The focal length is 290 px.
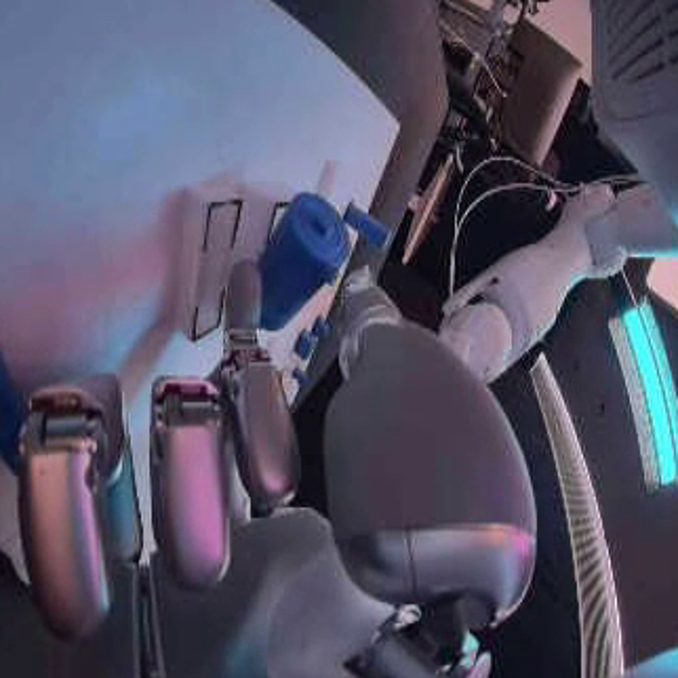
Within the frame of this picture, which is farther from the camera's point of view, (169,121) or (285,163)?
(285,163)

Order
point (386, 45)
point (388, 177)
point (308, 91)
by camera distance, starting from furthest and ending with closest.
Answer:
point (388, 177) > point (386, 45) > point (308, 91)

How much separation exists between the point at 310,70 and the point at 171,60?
0.08m

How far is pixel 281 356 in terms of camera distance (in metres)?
0.28

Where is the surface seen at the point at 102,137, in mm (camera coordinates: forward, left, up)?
(50, 60, 44)

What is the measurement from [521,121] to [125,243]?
64.75 inches

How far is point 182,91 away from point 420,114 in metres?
0.38

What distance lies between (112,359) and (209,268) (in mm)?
49

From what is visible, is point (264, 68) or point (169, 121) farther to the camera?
point (264, 68)

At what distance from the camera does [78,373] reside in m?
0.07

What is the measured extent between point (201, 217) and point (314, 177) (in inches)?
3.80

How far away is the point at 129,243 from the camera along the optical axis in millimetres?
74

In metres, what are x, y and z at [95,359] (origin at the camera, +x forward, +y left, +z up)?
(0.079, 0.088, -0.005)

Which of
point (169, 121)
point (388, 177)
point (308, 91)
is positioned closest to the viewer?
point (169, 121)

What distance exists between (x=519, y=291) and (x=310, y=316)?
0.947 feet

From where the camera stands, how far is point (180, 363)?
13.1cm

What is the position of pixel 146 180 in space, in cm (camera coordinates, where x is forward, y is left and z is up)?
(7.0, 5.8, 4.1)

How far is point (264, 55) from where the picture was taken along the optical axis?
0.09 metres

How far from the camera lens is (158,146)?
68mm

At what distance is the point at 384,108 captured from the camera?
22.0cm

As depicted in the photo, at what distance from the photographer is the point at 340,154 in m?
0.19

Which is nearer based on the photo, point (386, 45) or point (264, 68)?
point (264, 68)

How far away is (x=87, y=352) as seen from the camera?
74 millimetres
